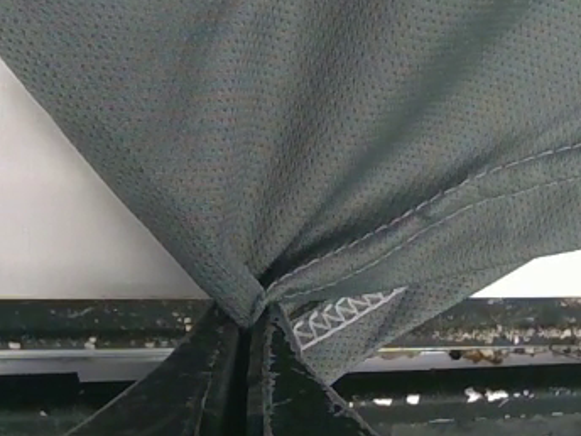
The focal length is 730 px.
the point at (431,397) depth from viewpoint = 19.5 cm
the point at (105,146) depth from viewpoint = 12.3 cm
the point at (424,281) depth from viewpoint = 15.6 cm
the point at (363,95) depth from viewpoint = 13.0 cm
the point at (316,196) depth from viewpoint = 13.8 cm
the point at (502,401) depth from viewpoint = 20.2 cm
